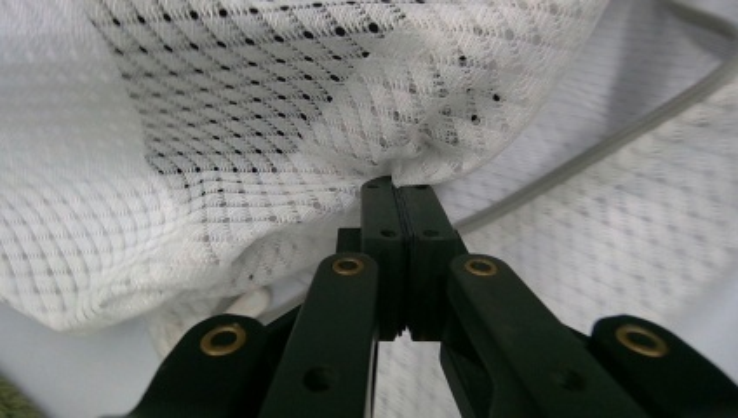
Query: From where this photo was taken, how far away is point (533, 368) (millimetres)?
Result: 49 millimetres.
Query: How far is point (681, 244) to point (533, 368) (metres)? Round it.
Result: 0.12 metres.
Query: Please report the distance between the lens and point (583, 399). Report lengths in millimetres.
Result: 44 millimetres.
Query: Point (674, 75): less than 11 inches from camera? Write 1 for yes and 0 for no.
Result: 1
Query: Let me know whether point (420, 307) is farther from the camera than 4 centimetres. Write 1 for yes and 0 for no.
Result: 1
